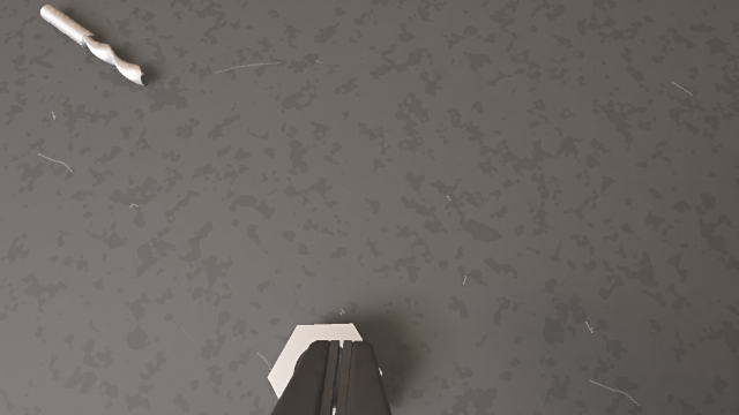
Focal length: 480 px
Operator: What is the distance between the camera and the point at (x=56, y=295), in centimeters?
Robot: 21.6
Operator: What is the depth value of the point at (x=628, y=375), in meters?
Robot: 0.202
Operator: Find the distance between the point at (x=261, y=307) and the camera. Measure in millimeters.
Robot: 213
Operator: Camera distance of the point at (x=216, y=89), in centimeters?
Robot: 25.0
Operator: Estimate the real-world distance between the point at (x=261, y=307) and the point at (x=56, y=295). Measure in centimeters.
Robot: 9.4
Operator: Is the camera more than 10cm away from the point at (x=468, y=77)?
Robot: Yes.
